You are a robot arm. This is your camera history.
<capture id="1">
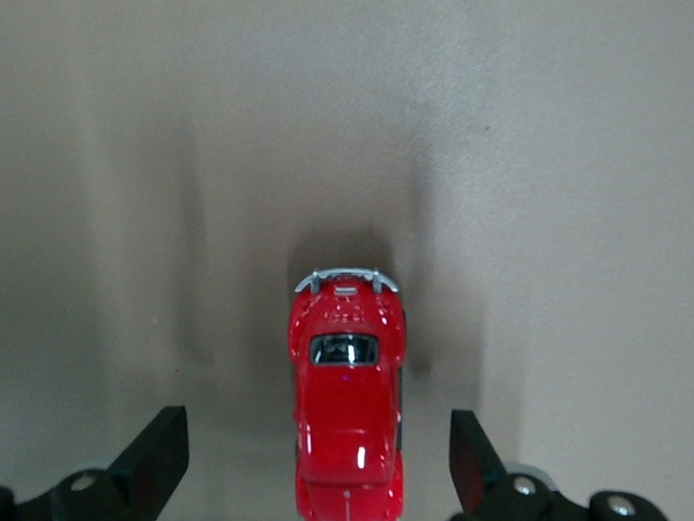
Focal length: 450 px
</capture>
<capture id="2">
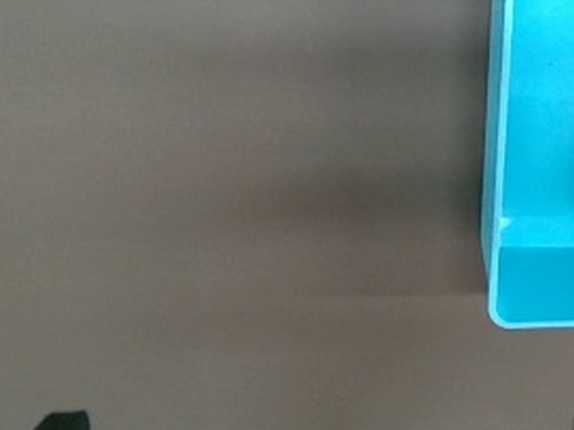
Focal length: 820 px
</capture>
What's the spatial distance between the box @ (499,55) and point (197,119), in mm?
215
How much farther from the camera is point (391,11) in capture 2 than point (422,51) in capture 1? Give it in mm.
368
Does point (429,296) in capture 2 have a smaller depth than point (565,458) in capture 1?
Nope
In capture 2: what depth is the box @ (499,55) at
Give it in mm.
467
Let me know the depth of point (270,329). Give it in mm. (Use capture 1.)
189
